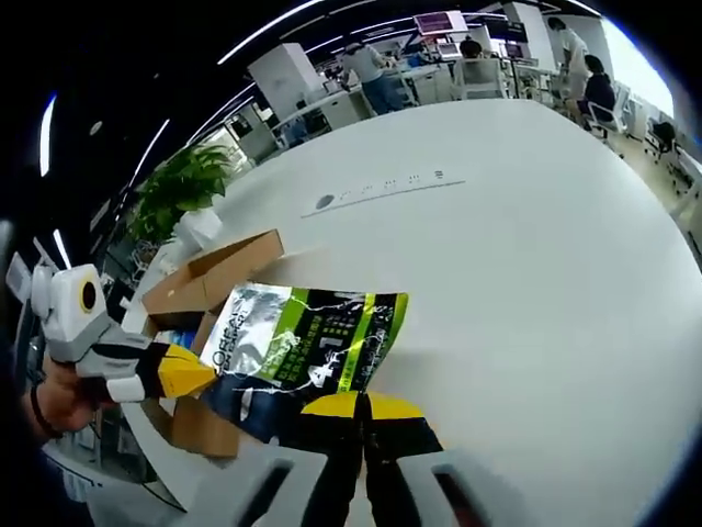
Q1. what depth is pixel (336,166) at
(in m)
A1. about 0.512 m

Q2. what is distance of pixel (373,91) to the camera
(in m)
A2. about 1.862 m

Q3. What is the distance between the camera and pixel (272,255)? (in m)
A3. about 0.303 m

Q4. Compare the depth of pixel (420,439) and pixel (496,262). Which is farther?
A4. pixel (496,262)

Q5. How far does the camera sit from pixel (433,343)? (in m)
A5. about 0.190 m

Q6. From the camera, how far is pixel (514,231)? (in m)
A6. about 0.218 m

